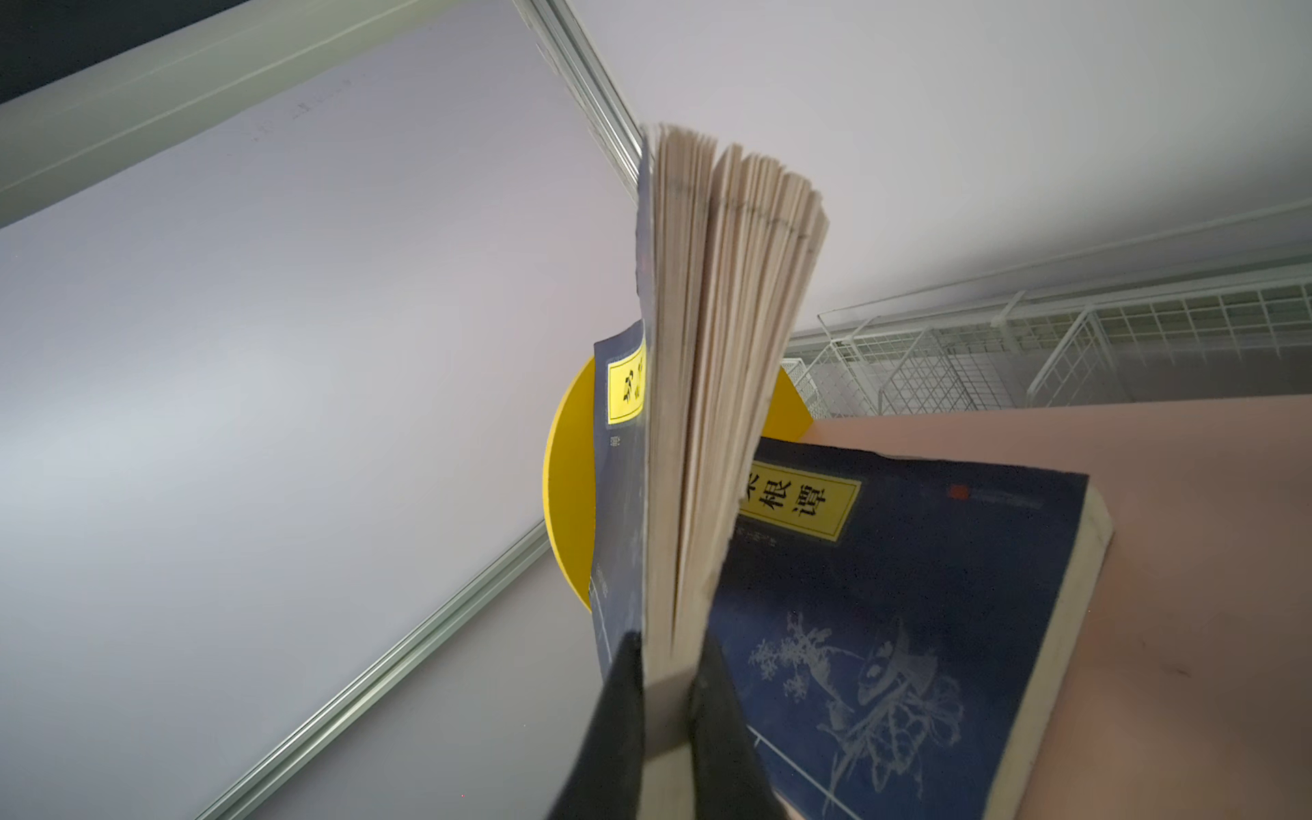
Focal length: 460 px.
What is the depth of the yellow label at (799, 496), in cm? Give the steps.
Real size ≈ 3.0 cm
Endpoints: (791, 529), (806, 471)
Size in pixels = √((806 - 791)² + (529 - 471)²) = 60 px
Distance = focal length · real size / size in pixels = 460 · 3.0 / 60 = 23.0 cm
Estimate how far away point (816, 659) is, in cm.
17.1
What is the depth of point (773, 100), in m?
0.42
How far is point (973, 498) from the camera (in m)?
0.17
